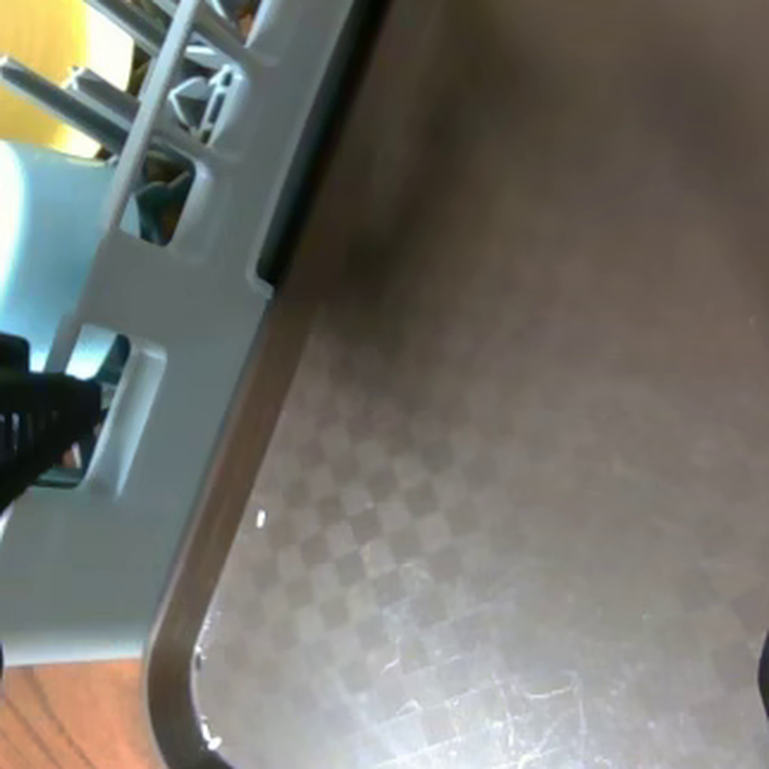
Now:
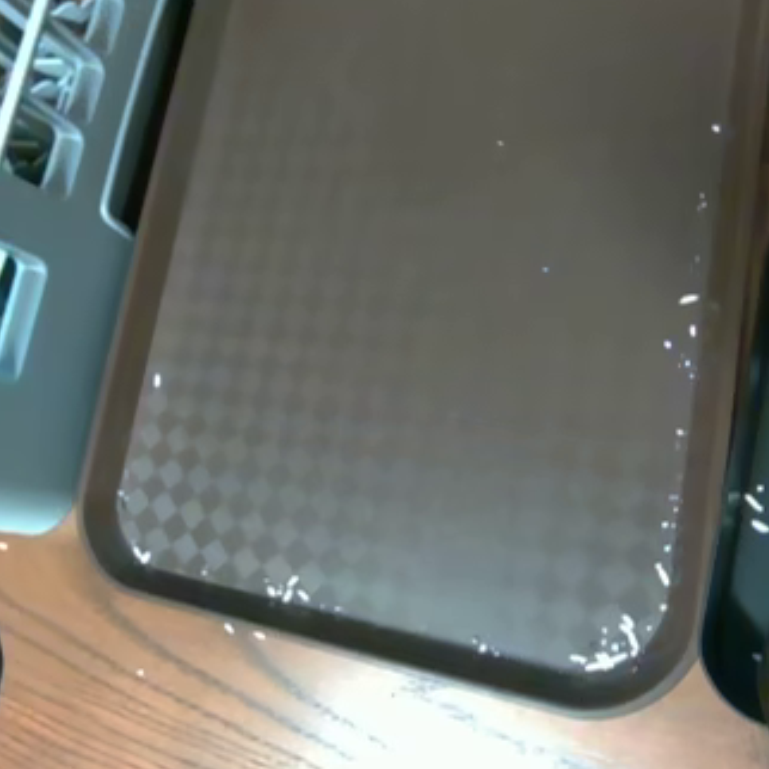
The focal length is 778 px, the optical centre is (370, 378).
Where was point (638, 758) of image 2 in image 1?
out of view
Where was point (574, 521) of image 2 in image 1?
out of view
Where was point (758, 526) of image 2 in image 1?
out of view
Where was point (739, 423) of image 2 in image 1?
out of view
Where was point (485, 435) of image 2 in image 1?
[701, 759]
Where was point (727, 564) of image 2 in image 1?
out of view
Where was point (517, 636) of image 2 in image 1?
out of view
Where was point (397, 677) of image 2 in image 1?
out of view
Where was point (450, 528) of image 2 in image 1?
out of view
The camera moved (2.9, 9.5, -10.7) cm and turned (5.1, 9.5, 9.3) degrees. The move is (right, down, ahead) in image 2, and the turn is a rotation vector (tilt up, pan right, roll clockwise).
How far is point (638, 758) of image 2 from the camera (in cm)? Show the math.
Match in image 1: out of view, so can't triangulate
Estimated depth ≈ 29.8 cm
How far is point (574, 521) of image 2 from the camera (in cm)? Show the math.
Match in image 1: out of view, so can't triangulate
Estimated depth ≈ 32.1 cm
